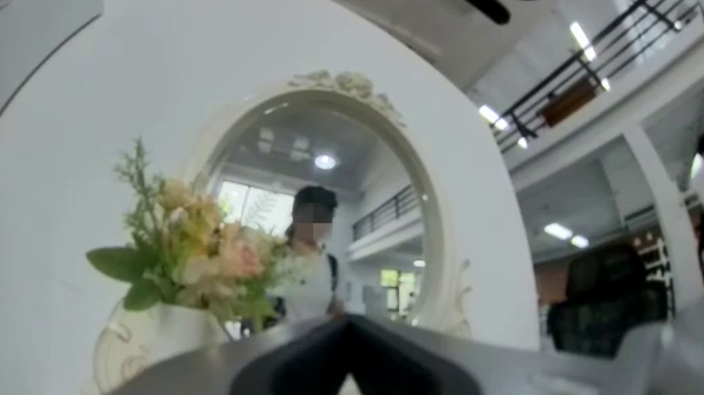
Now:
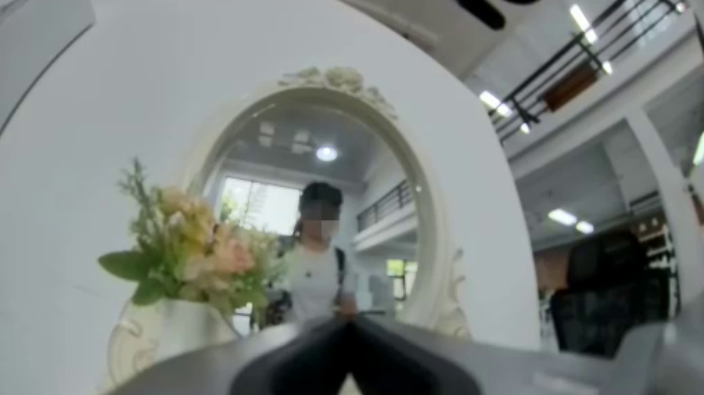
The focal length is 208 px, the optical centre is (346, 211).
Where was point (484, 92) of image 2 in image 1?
[483, 106]
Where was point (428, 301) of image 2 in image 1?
[436, 312]
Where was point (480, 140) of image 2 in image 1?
[483, 151]
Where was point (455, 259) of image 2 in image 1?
[462, 270]
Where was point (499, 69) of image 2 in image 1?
[499, 85]
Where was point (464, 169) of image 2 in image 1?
[469, 180]
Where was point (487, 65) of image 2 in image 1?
[487, 80]
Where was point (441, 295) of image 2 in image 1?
[448, 307]
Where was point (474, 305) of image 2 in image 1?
[478, 317]
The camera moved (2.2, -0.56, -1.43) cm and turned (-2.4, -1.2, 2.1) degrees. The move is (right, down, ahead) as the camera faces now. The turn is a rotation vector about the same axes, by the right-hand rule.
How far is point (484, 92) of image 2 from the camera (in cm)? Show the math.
In image 1: (483, 106)
Lens distortion: too large to triangulate
Depth ~ 411.2 cm
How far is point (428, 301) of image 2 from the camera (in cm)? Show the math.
In image 1: (436, 312)
Lens distortion: too large to triangulate
Depth ~ 35.5 cm
